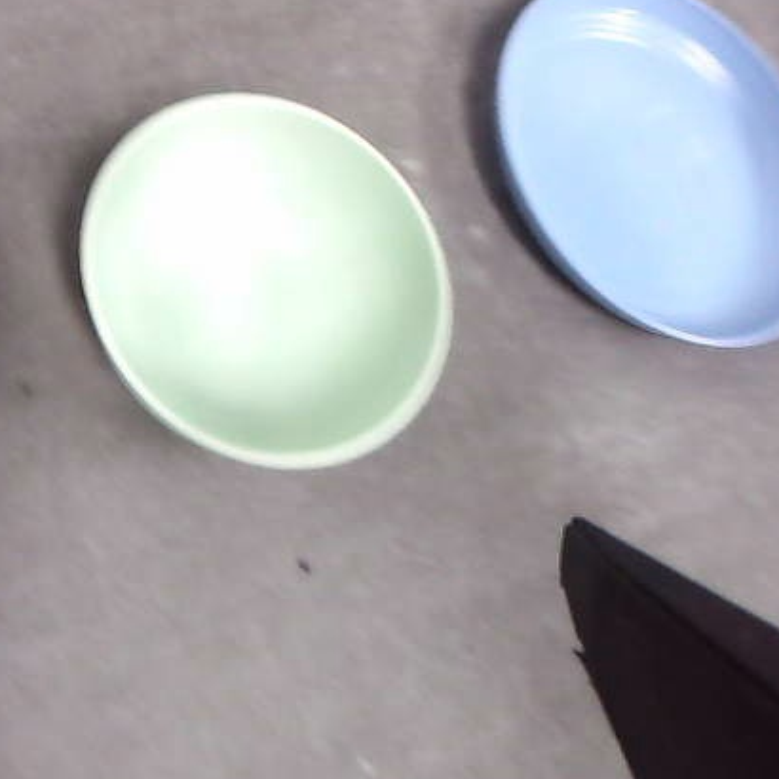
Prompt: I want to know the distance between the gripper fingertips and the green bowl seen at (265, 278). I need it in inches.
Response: 9.4 inches

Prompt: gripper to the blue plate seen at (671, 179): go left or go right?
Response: right

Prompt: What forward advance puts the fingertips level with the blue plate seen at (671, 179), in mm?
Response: 345 millimeters

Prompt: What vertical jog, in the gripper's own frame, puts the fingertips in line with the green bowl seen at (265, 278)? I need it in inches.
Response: down 1.1 inches

